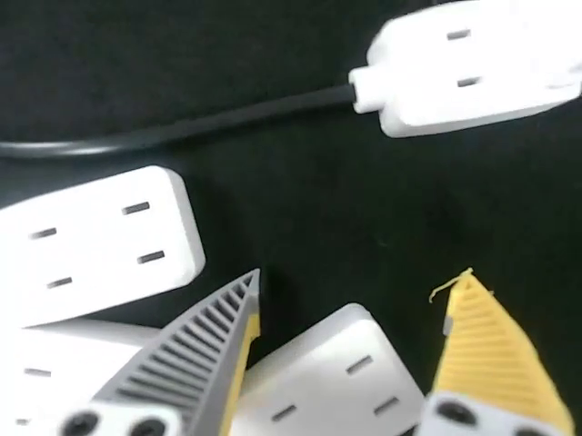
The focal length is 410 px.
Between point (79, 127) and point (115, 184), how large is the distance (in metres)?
0.03

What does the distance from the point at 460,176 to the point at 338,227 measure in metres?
0.04

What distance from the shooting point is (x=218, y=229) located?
4.62 inches

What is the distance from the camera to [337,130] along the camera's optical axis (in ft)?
0.39

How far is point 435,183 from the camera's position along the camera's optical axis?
123 mm

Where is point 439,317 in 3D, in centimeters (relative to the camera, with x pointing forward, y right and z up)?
(12.7, 4.8, -3.2)

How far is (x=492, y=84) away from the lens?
0.10 m

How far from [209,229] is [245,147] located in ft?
0.08

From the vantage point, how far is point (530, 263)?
0.13 meters

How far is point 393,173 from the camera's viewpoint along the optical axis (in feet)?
0.40

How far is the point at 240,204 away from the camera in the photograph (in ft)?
0.39

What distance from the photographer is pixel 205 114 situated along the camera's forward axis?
11.0 cm

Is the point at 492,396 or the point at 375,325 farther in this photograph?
the point at 375,325

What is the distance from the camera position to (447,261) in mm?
126

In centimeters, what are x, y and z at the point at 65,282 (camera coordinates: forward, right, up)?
(9.3, -4.8, -1.5)

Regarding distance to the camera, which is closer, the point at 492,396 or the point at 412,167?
the point at 492,396

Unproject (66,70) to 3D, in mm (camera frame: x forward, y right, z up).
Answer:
(107, -55, 37)

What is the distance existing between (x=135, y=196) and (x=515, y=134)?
0.11 meters

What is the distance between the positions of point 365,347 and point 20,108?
0.11m

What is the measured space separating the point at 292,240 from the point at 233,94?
44 millimetres

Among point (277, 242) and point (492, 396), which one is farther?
point (277, 242)
